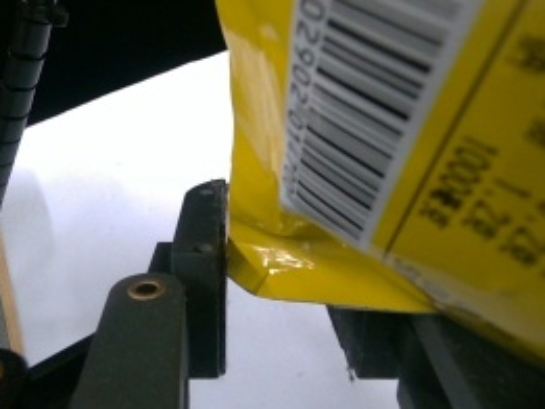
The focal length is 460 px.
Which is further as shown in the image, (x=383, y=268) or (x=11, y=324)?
(x=11, y=324)

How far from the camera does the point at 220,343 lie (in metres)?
0.081

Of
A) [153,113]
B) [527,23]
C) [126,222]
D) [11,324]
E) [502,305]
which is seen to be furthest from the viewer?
[153,113]

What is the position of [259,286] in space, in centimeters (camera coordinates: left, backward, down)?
(0.2, -7.9, 1.4)

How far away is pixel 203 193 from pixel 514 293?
6.7 cm

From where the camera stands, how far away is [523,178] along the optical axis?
0.185ft

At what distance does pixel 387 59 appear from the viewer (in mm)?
50

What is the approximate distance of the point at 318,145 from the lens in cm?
6.4

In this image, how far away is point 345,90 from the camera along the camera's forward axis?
0.184ft

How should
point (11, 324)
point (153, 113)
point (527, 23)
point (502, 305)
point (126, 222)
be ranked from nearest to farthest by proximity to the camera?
point (527, 23), point (502, 305), point (11, 324), point (126, 222), point (153, 113)

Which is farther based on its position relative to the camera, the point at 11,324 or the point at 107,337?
the point at 11,324

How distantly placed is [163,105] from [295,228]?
28.7 centimetres

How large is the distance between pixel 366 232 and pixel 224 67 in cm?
32.9

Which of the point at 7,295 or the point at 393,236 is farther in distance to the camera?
the point at 7,295

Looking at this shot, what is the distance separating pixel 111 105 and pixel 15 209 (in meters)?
0.113

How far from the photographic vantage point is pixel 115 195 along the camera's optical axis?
0.915ft

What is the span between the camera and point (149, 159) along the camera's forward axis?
298 millimetres

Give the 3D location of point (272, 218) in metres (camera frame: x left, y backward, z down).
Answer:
(0.000, -0.081, 0.002)

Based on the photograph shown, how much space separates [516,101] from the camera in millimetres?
44

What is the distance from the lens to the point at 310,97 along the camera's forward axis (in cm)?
6.1

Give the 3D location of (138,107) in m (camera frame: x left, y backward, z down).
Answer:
(0.104, -0.343, -0.075)

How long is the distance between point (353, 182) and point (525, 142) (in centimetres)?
2.1

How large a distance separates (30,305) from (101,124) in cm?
15.5
